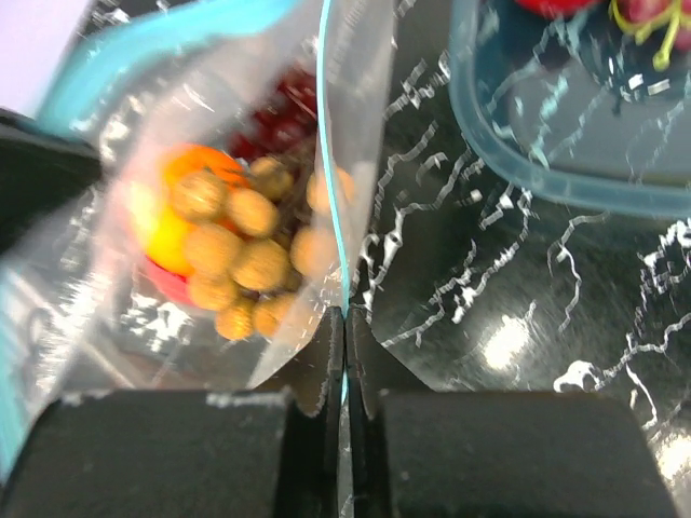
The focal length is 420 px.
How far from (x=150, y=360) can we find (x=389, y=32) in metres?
0.338

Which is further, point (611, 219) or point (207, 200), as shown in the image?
point (611, 219)

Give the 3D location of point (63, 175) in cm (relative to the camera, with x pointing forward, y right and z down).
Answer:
(13.2, -9.0, -2.8)

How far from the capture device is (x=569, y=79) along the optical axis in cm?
28.8

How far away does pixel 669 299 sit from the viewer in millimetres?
267

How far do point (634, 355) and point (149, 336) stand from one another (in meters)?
0.376

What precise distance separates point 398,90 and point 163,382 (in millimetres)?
312

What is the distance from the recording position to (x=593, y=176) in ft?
0.923

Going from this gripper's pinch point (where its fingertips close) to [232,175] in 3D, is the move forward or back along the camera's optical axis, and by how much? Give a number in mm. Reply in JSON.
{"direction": "forward", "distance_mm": 63}

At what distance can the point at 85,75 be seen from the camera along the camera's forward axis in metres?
0.130

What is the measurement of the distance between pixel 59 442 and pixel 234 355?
1.085 ft

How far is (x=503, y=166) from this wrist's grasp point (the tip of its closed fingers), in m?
0.130

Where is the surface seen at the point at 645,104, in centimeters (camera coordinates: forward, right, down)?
(27.5, 19.4, -10.5)

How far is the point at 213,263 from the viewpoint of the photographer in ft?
0.647

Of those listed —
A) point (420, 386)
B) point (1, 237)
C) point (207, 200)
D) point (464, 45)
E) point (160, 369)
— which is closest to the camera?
point (420, 386)

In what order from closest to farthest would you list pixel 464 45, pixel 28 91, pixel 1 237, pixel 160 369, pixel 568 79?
1. pixel 1 237
2. pixel 464 45
3. pixel 568 79
4. pixel 160 369
5. pixel 28 91

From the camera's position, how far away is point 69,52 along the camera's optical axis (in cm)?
41.3

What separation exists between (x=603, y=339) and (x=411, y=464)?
29.6 cm

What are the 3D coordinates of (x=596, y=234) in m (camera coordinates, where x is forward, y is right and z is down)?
(0.280, 0.165, -0.019)

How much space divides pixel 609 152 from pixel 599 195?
93 millimetres

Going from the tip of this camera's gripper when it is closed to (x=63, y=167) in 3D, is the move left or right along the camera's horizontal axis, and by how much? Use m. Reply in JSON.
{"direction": "left", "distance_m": 0.088}

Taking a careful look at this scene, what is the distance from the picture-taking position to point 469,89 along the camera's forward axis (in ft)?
0.753

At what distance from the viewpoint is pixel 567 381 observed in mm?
281

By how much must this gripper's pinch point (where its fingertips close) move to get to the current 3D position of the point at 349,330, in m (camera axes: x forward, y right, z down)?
(-0.030, 0.002, -0.001)

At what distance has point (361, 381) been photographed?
84mm

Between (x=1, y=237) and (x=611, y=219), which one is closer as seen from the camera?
(x=1, y=237)

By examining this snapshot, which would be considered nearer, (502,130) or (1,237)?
(1,237)
